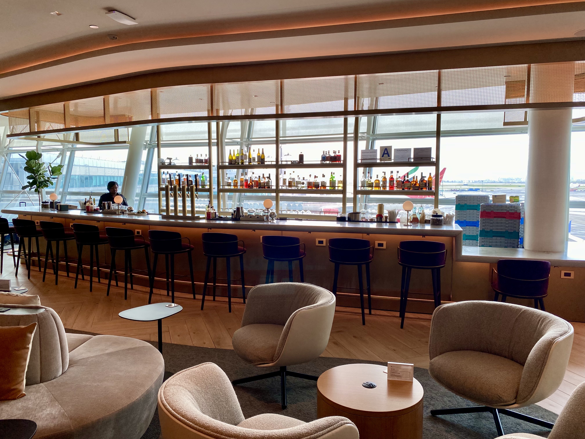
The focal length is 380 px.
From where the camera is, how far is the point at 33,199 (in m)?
12.6

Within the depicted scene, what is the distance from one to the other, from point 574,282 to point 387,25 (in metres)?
3.64

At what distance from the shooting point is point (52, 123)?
7.35m

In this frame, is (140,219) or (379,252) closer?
(379,252)

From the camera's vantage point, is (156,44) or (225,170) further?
(225,170)

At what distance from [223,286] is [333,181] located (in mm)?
2557

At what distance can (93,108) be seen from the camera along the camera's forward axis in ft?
22.3

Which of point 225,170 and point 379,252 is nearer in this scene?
point 379,252

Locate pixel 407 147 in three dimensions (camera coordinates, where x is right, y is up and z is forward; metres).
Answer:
(1.84, 1.15, 6.14)

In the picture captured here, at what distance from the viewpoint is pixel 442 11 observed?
4.13 m

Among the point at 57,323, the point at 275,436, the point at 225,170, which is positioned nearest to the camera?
the point at 275,436

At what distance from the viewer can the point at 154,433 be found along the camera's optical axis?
8.19 ft

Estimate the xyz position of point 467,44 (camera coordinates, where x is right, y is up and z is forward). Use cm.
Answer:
(213, 213, 467)

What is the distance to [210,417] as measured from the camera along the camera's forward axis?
5.38ft

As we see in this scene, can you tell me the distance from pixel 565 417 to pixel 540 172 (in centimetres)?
418

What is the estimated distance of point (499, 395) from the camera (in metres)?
2.21

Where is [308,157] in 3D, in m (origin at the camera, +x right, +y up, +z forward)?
(0.32, 1.21, 7.48)

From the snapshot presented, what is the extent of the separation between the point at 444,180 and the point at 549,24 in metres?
4.85

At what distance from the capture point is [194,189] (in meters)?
6.34

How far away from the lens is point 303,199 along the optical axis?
9133 millimetres

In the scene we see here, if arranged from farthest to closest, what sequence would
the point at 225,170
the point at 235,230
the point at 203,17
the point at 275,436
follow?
the point at 225,170 > the point at 235,230 > the point at 203,17 > the point at 275,436

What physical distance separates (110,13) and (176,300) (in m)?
3.66

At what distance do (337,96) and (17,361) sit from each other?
4.52m
